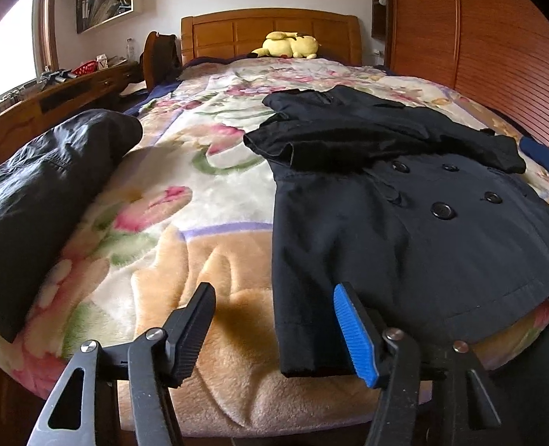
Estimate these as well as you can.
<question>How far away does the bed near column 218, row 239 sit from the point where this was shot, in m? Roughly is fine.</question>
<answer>0.16 m</answer>
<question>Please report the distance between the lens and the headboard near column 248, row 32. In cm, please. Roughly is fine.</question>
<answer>135 cm</answer>
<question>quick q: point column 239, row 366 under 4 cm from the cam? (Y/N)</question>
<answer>N</answer>
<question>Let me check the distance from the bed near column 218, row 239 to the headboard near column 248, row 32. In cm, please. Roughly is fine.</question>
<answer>186 cm</answer>
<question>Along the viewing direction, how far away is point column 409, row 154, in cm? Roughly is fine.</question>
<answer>29 cm</answer>
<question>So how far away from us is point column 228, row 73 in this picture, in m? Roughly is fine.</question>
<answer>1.07 m</answer>
